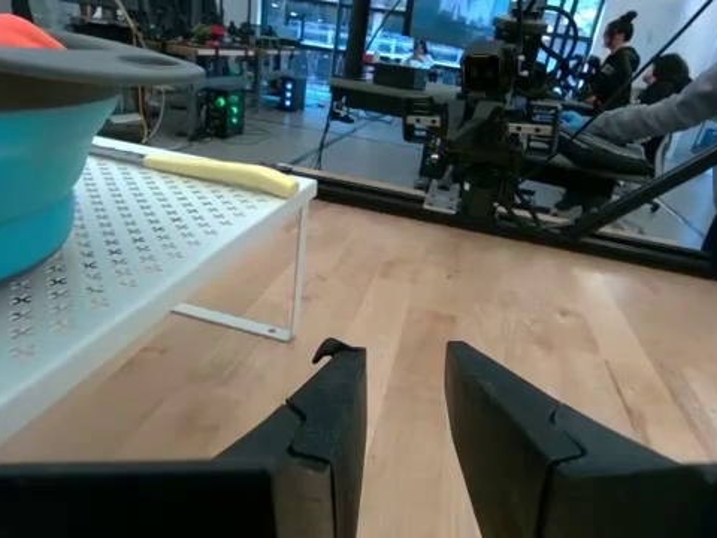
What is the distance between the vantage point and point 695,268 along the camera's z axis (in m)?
0.692

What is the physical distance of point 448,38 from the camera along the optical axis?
1.206 metres

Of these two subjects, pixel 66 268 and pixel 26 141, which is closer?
pixel 26 141

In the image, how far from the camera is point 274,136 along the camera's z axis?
5247 mm

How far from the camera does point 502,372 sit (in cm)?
8.7

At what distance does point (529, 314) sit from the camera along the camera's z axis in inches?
20.11

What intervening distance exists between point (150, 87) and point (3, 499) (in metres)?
0.119

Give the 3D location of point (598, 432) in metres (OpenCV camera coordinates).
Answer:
(0.032, 0.022, 0.065)

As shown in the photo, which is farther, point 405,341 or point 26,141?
point 405,341

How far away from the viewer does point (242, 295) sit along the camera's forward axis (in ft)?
1.522

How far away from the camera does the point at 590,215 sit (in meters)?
0.702

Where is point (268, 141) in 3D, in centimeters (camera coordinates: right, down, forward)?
(-94.0, -132.6, 503.7)

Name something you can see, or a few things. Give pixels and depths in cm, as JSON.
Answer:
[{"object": "table", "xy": [534, 329], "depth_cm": 48.1}]

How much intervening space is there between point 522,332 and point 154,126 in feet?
16.305

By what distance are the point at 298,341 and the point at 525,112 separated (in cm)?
36.3

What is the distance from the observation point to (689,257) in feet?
2.331

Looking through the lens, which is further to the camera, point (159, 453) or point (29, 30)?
point (159, 453)

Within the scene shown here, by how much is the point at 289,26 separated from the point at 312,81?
67.5cm
